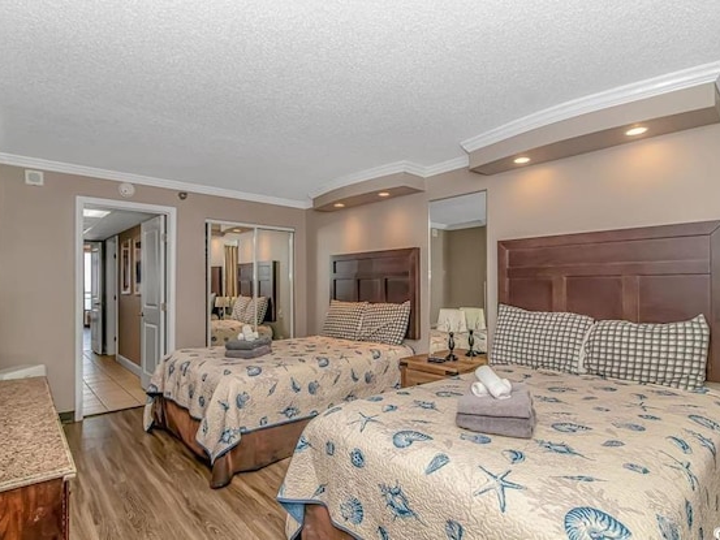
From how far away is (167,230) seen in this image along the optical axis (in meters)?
4.62

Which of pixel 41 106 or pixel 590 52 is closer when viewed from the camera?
pixel 590 52

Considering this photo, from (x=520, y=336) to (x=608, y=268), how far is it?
0.74 metres

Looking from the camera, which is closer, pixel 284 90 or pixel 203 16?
pixel 203 16

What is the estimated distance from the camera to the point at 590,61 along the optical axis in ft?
7.24

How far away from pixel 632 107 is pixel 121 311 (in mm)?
7343

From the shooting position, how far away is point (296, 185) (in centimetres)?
478

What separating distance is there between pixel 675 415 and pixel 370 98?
2.26 meters

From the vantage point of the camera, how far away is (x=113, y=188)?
4.18 metres

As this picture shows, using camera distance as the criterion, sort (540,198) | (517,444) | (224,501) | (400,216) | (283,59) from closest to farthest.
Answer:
(517,444) < (283,59) < (224,501) < (540,198) < (400,216)

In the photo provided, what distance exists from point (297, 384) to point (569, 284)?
2.11m

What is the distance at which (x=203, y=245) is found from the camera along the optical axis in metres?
4.82

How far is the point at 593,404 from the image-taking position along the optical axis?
6.74 ft

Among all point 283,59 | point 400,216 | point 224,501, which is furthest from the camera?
point 400,216

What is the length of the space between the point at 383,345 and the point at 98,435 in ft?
8.67

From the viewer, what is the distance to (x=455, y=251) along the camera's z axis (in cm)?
394

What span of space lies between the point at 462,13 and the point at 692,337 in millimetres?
2146

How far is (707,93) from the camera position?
229 centimetres

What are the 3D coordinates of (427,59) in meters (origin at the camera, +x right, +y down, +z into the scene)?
(0.34, -1.07, 2.13)

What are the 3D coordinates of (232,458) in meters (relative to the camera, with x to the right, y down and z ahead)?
(-0.85, 1.26, 2.77)

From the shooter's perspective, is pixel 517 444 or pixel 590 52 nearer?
pixel 517 444

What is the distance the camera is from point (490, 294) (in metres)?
3.60

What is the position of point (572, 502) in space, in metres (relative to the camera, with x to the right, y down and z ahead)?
(0.58, 0.64, 1.17)
